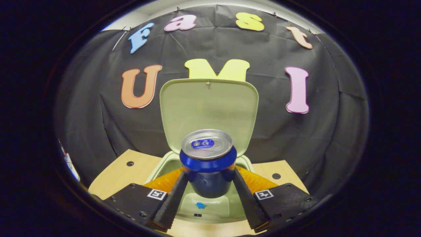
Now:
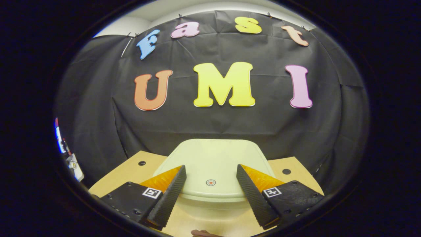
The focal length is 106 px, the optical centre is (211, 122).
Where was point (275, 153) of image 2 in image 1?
[265, 157]
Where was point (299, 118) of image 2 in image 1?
[294, 123]
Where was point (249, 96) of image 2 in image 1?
hidden
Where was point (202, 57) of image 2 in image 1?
[195, 52]
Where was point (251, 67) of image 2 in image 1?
[247, 66]
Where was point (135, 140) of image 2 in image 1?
[123, 139]
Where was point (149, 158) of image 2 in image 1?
[137, 158]
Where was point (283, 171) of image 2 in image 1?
[273, 175]
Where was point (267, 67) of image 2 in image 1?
[265, 67]
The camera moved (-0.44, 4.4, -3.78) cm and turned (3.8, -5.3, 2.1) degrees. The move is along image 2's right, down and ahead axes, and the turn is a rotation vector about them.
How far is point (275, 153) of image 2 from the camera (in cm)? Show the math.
Match in image 1: (265, 157)
Lens distortion: too large to triangulate
Depth by eye ≈ 56.4 cm
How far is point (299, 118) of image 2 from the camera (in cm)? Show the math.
Match in image 1: (294, 123)
Lens distortion: too large to triangulate
Depth by eye ≈ 46.2 cm
